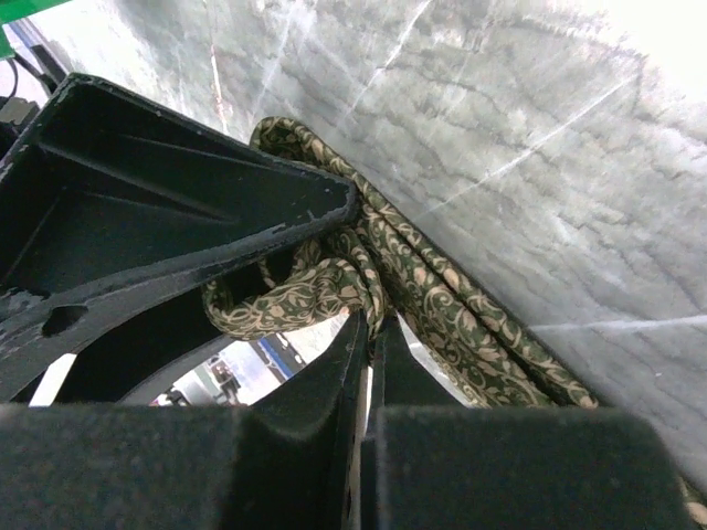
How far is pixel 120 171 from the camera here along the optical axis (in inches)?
5.06

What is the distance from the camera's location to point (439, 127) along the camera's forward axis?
0.11m

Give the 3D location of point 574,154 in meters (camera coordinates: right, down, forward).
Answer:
(0.039, -0.020, 0.082)

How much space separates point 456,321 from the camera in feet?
0.41

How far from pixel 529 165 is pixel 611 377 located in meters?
0.05

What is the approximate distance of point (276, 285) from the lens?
5.89 inches

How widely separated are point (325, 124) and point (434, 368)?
0.09 m

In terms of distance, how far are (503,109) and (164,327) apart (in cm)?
12.7

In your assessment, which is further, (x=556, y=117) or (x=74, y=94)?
(x=74, y=94)

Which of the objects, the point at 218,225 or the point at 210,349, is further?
the point at 210,349

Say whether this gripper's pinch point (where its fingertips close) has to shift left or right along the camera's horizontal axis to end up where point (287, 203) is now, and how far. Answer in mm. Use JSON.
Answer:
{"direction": "left", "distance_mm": 25}

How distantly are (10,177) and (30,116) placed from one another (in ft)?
0.10

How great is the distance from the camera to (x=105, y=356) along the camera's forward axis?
158 millimetres

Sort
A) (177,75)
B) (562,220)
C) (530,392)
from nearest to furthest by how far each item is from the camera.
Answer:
(562,220) < (530,392) < (177,75)

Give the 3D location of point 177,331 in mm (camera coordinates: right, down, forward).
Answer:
(-57, 22, 162)

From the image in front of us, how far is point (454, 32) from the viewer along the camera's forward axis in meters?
0.09

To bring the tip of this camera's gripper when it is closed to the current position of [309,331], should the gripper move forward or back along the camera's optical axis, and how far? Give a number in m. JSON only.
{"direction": "forward", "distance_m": 0.154}

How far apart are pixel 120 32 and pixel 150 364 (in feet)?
0.65

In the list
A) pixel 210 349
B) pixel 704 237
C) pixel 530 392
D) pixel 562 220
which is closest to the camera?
pixel 704 237

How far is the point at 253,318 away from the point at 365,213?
0.156 ft

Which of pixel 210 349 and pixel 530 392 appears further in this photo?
pixel 210 349

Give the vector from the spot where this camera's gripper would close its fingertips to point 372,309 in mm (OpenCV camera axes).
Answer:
(-1, -5, -12)

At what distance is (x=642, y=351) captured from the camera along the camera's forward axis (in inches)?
3.69

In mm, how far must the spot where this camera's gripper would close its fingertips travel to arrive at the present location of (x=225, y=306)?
47

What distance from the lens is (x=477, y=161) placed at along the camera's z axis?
102 millimetres

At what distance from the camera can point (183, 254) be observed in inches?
5.01

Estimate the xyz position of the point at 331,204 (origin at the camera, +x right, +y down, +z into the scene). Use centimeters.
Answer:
(-0.6, -1.7, 13.8)
